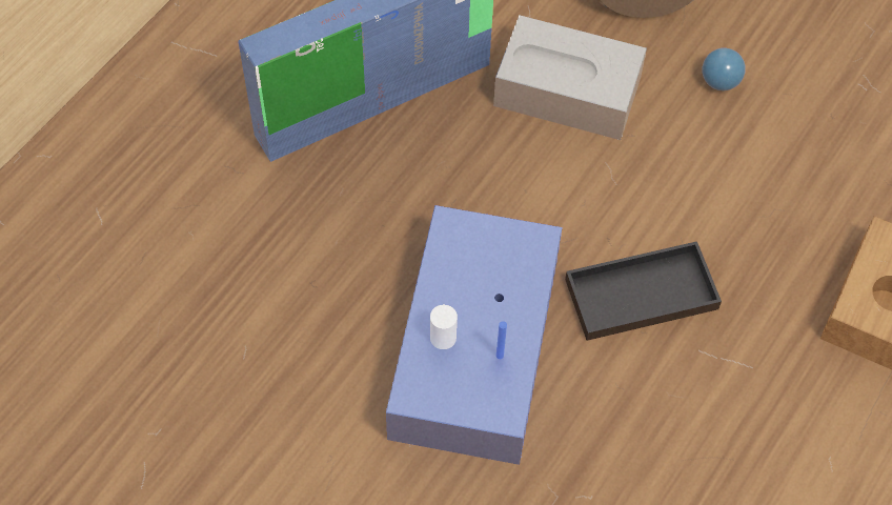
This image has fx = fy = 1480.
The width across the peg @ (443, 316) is 1.4 centimetres.
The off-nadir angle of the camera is 30°.
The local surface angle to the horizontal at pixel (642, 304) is 0°.
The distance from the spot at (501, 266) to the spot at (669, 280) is 10.6 centimetres.
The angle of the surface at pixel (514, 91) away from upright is 0°.
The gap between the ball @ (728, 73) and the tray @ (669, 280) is 11.2 centimetres.
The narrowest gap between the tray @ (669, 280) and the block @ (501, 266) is 0.7 centimetres.
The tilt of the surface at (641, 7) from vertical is 0°.
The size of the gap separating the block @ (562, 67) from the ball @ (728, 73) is 3.7 centimetres.
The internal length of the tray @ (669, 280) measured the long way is 7.6 centimetres.
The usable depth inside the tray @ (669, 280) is 0.8 centimetres.
